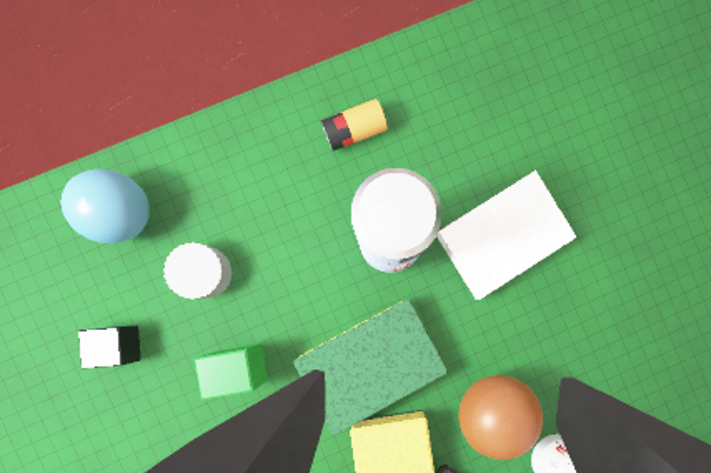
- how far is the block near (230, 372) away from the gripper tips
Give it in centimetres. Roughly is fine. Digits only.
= 24
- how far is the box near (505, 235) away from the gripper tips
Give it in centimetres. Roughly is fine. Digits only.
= 26
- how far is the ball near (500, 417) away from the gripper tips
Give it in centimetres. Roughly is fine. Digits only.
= 20
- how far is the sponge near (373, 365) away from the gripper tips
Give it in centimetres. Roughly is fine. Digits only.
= 23
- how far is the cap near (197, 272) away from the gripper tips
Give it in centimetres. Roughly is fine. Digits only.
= 28
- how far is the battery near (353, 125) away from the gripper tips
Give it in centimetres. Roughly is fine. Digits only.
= 28
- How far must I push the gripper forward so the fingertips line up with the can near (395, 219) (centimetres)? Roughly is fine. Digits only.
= 13
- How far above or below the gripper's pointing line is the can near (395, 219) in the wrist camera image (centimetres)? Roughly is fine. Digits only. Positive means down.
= -5
